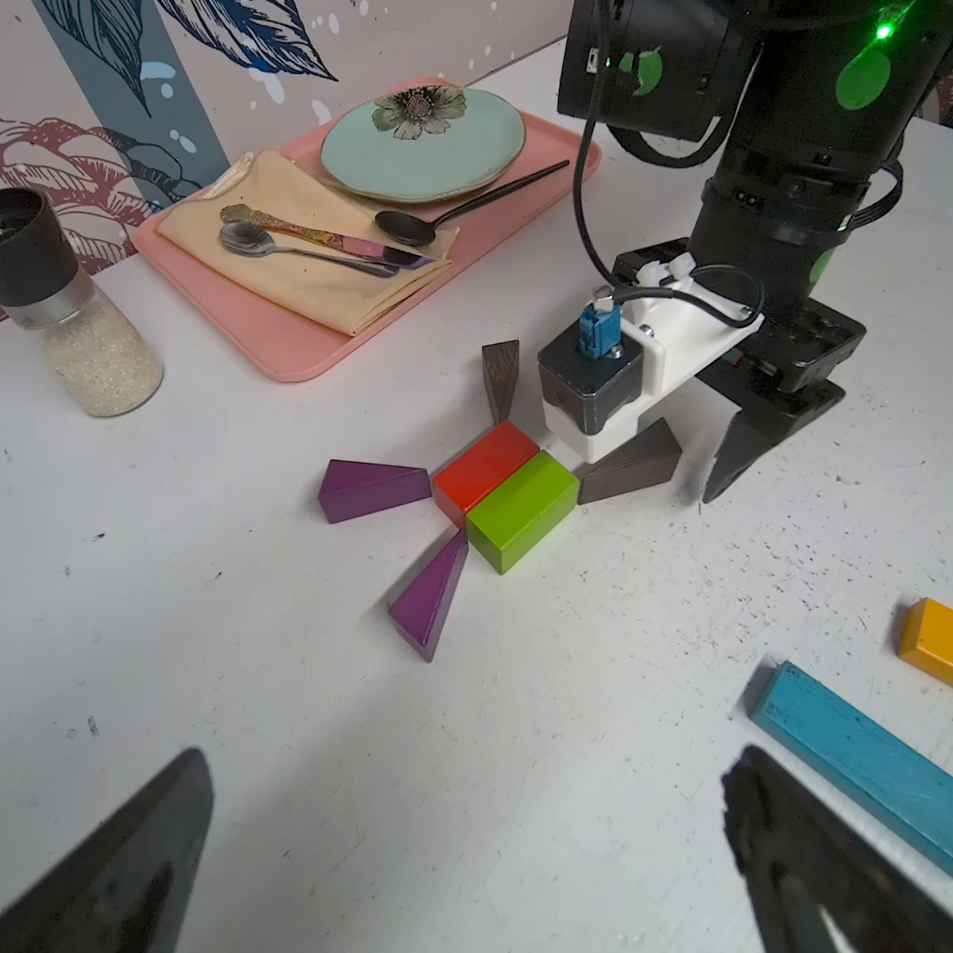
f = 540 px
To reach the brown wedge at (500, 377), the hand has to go right.
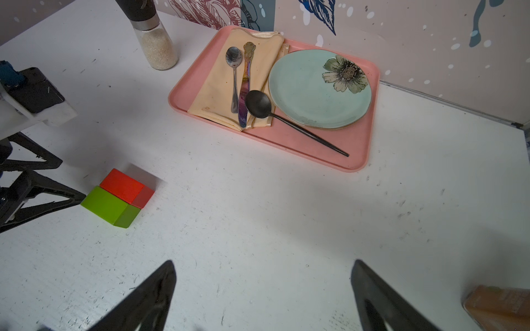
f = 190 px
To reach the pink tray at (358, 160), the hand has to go right.
